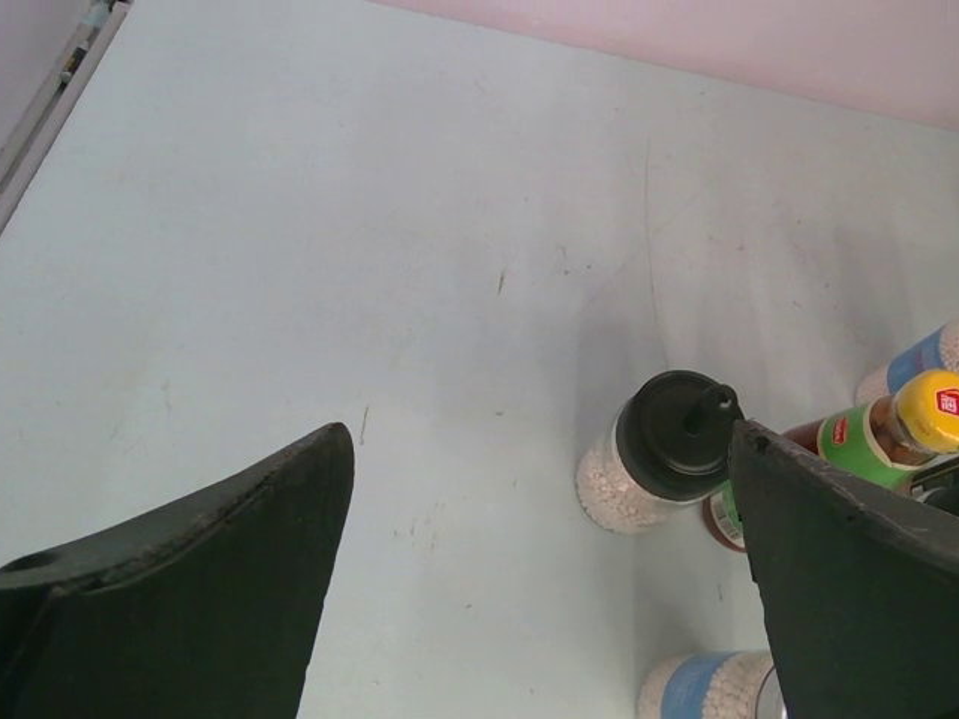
Q: Along the gripper's axis, how far is the black-lidded jar at pixel [657, 463] ahead of the jaws?
(A) 163 mm (B) 35 mm (C) 75 mm
A: C
Q: Looking down from my wrist, is the black-lidded jar at pixel [657, 463] off to my left?
(A) No (B) Yes
A: A
